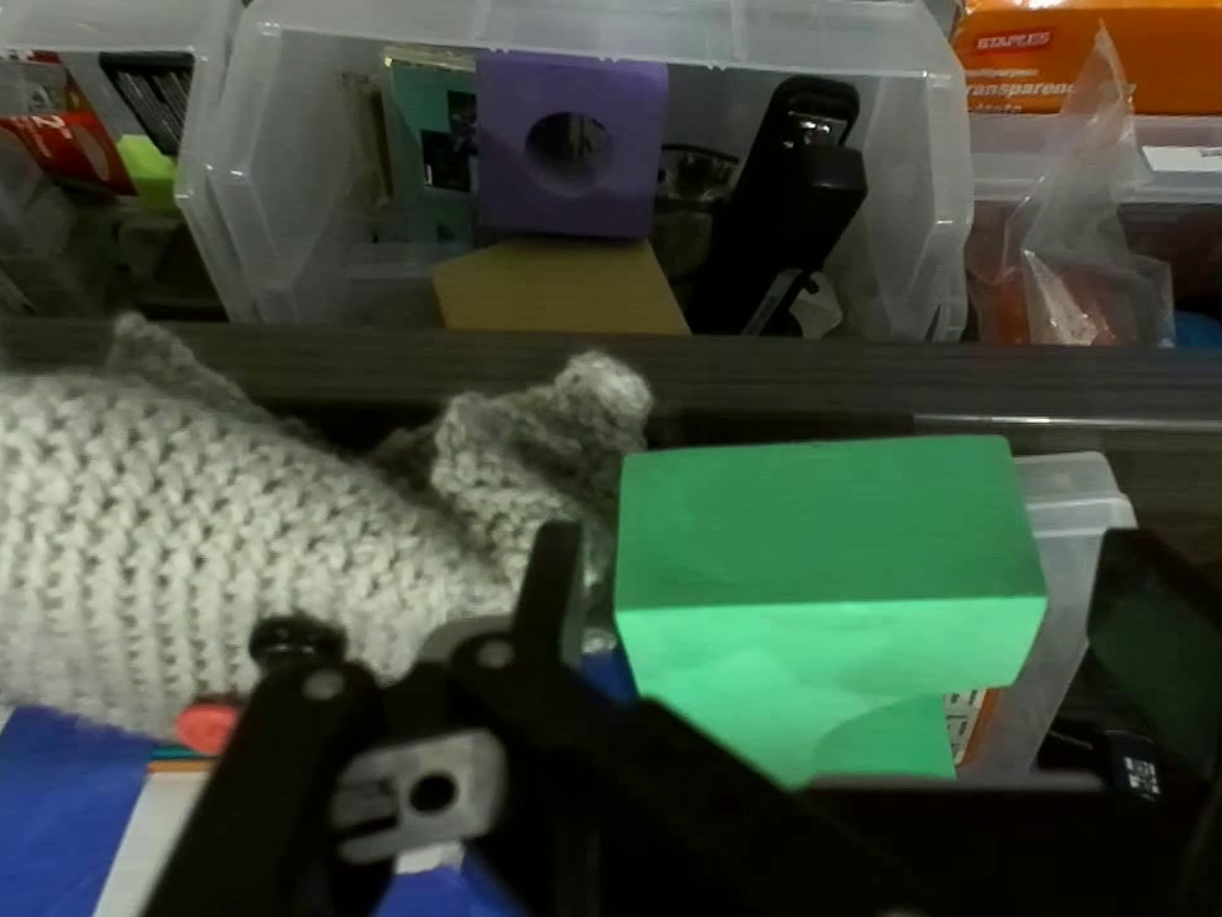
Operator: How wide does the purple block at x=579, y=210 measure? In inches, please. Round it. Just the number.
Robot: 3
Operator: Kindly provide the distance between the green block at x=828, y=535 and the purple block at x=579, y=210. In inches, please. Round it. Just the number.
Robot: 11
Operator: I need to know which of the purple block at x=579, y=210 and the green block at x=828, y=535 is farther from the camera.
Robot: purple block
